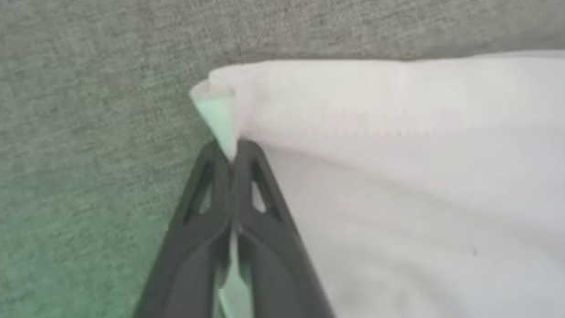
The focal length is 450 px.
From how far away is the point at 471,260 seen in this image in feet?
0.388

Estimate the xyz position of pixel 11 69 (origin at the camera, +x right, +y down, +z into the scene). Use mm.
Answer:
(-65, -21, 101)

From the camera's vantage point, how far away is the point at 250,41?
0.366 ft

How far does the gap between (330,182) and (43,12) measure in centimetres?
8.1

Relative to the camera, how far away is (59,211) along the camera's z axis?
4.18 inches

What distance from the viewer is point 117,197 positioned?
109mm

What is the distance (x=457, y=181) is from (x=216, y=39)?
0.069 m

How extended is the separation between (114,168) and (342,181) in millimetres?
55

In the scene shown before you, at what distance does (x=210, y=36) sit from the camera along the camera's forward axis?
109 mm

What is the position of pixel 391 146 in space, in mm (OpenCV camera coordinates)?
(26, -3, 112)

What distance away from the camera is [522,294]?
12.2 cm

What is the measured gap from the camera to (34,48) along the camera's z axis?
10.1cm

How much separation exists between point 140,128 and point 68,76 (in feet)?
0.071

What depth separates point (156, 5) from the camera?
0.106 meters

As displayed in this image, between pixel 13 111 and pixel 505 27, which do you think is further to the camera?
pixel 505 27

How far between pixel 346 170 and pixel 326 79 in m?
0.022

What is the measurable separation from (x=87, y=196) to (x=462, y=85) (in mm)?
94

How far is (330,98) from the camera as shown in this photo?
0.107 metres

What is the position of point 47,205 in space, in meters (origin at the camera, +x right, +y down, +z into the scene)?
(-0.056, 0.011, 0.105)
